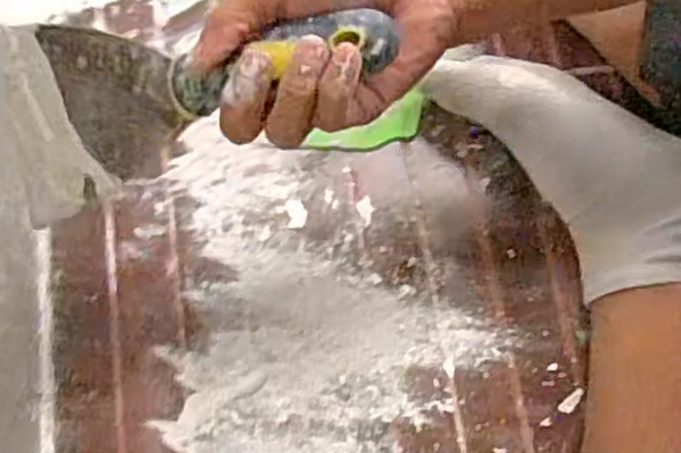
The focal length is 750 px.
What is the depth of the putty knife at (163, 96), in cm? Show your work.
Opposite edges: (66, 114), (420, 96)
Real size across the line of sight ≈ 16.7 cm
Apparent size = √((420 - 66)² + (114 - 96)²) = 354 px
Depth = focal length · real size / apparent size = 750 · 16.7 / 354 = 35.4 cm
